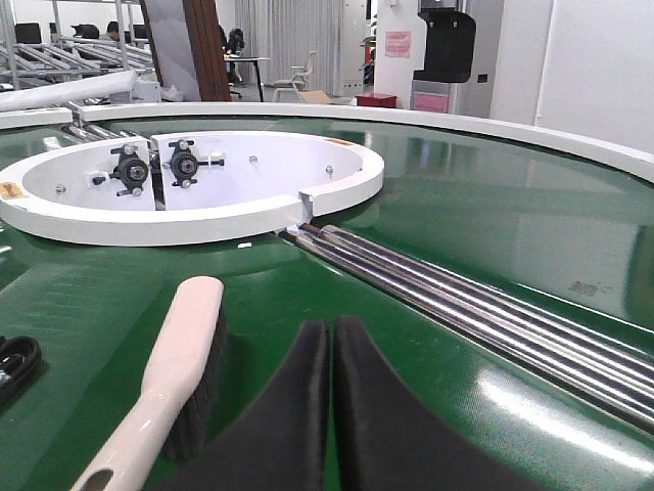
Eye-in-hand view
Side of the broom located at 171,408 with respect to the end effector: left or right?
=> left
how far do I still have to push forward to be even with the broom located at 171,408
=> ~12.1 centimeters
